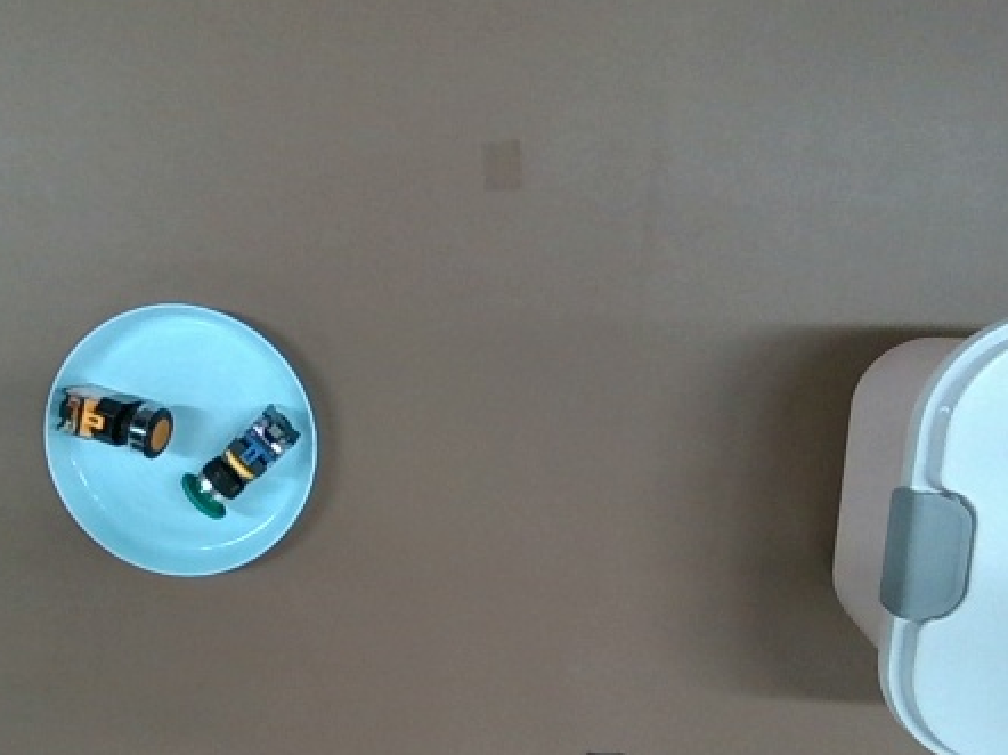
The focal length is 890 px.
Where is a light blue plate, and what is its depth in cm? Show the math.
Location: (181, 356)
Opposite edges: (82, 342), (280, 540)
Size in the image = sqrt((280 - 82)^2 + (540 - 342)^2) = 280 px
Physical size: about 18.8 cm
Depth = focal length * physical size / size in the image = 890 * 18.8 / 280 = 59.8 cm
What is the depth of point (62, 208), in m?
0.583
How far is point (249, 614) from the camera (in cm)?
63.0
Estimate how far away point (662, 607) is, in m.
0.605
